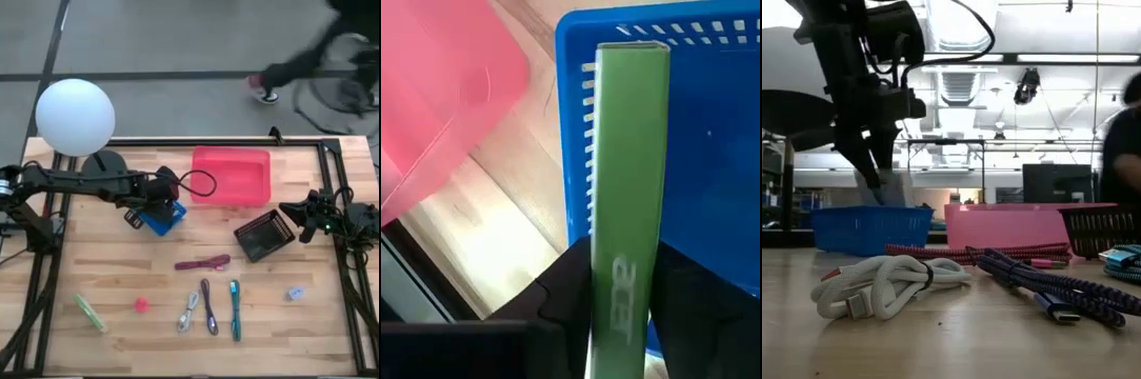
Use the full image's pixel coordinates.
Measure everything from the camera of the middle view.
Question: How far from the camera would you say the green stick at (630, 180) is?
Answer: 3.0 inches

Question: How far is the blue basket at (743, 200) beyond where the jaws currently end, along the gripper axis?
Answer: 2.6 inches

Question: What's the left-right separation from the fingertips to the blue basket at (743, 200)?
Answer: 2.7 inches right

Question: vertical distance from gripper axis to the green stick at (630, 180) (end-effector frame)?
Answer: 1.3 inches up

